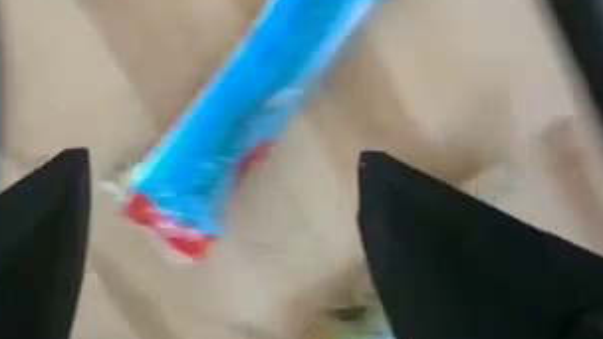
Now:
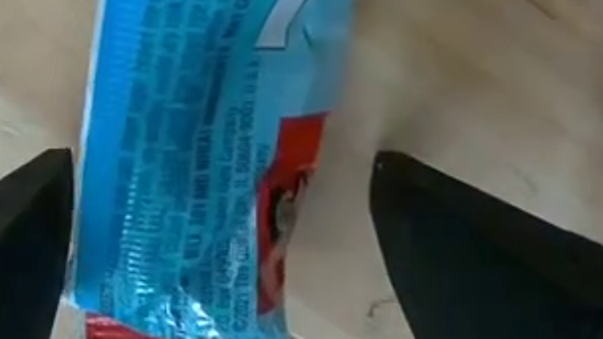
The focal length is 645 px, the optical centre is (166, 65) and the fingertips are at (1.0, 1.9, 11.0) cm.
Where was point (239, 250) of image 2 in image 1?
[223, 184]
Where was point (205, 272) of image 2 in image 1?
[206, 188]
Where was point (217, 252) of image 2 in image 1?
[214, 181]
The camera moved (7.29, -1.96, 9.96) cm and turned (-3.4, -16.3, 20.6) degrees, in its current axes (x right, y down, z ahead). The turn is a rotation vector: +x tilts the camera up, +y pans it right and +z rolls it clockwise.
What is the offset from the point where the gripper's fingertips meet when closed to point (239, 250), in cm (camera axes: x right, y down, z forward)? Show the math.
In image 1: (223, 184)
Lens distortion: small
Without the rotation = (223, 184) rotated by (3.4, 16.3, -20.6) degrees = (448, 89)
Disparity in x = 448 − 239 = 209 px
Pixels from centre = 448 − 166 = 282 px
Depth = (focal length × move right − pixels from centre × move ahead) / disparity = (645 × 7.29 − 282 × 9.96) / 209 = (4702.05 − 2808.72) / 209 = 1893.33 / 209 = 9.1 cm
Right of the camera = (x − centre x) × depth / focal length = (239 − 166) × 9.1 / 645 = 1.0 cm
Down from the camera = (y − centre y) × depth / focal length = (250 − 65) × 9.1 / 645 = 2.6 cm
Offset = (right, down, depth) − fingertips = (1.0, 2.6, 9.1) − (1.0, 1.9, 11.0) = (0.0, 0.7, -1.9) cm
Between the fingers? yes
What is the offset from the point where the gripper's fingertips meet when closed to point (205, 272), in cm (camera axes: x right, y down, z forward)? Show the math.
In image 1: (206, 188)
Lens distortion: small
Without the rotation = (206, 188) rotated by (3.4, 16.3, -20.6) degrees = (431, 99)
Disparity in x = 431 − 205 = 226 px
Pixels from centre = 431 − 166 = 265 px
Depth = (focal length × move right − pixels from centre × move ahead) / disparity = (645 × 7.29 − 265 × 9.96) / 226 = (4702.05 − 2639.4) / 226 = 2062.65 / 226 = 9.1 cm
Right of the camera = (x − centre x) × depth / focal length = (205 − 166) × 9.1 / 645 = 0.6 cm
Down from the camera = (y − centre y) × depth / focal length = (272 − 65) × 9.1 / 645 = 2.9 cm
Offset = (right, down, depth) − fingertips = (0.6, 2.9, 9.1) − (1.0, 1.9, 11.0) = (-0.4, 1.0, -1.9) cm
Between the fingers? yes
